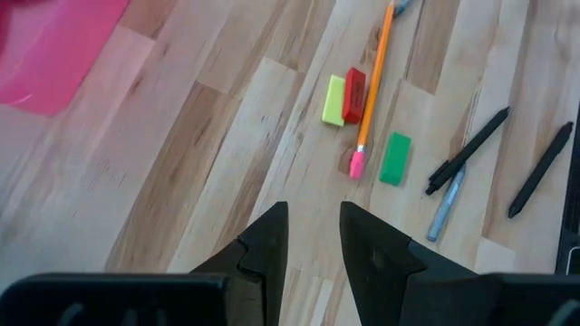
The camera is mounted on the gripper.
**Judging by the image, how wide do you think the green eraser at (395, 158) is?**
About 2.3 cm

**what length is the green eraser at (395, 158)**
About 5.2 cm

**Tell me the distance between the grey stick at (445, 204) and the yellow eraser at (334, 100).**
About 14.8 cm

